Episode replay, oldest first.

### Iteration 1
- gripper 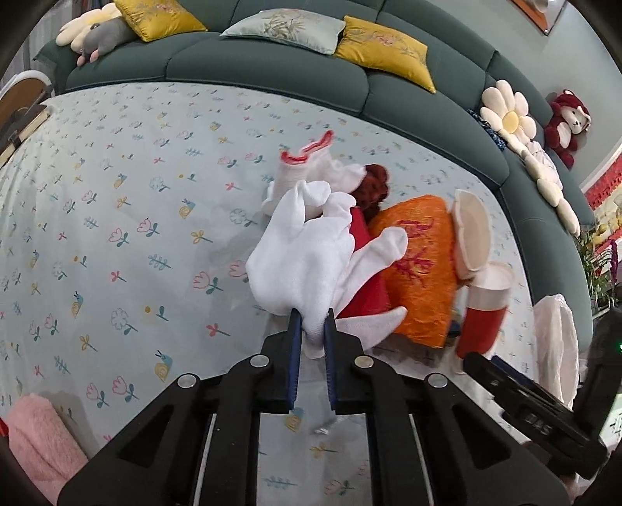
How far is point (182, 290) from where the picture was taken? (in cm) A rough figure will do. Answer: I'd estimate 16 cm.
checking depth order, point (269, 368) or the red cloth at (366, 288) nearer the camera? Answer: Point (269, 368).

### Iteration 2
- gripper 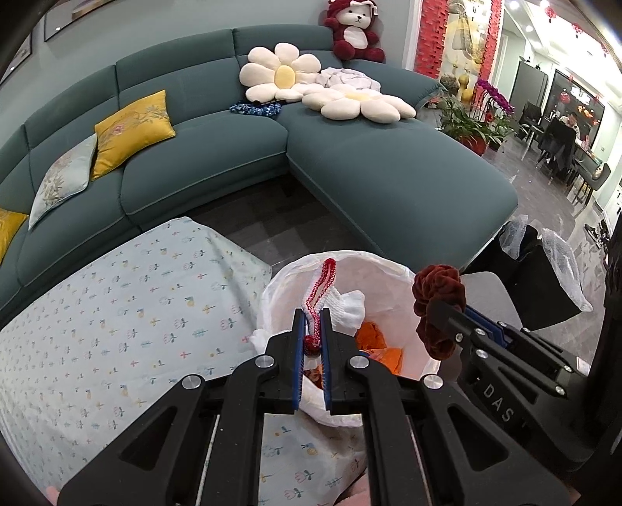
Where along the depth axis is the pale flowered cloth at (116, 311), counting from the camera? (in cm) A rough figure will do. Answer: It's about 31 cm away.
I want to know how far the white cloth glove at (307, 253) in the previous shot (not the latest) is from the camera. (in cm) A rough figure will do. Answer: Estimated at 12 cm.
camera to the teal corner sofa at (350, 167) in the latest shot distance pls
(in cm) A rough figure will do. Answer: 67 cm.
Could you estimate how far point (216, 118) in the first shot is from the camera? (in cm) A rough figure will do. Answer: Looks like 27 cm.
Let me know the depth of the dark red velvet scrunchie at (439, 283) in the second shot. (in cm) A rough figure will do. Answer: It's roughly 15 cm from the lens.
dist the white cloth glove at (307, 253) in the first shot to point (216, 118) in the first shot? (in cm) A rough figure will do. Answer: About 26 cm apart.
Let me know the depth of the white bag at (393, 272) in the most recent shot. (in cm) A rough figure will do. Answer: 36 cm from the camera.
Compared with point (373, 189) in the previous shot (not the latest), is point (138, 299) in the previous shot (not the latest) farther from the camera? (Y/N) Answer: N.
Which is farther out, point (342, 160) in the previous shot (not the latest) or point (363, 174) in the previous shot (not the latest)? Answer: The more distant is point (342, 160) in the previous shot (not the latest).
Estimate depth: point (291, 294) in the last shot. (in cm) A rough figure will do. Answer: About 35 cm from the camera.
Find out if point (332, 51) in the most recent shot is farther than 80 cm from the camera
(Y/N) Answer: Y.
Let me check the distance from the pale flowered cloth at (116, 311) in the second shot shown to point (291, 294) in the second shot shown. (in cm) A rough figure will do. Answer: They're about 32 cm apart.
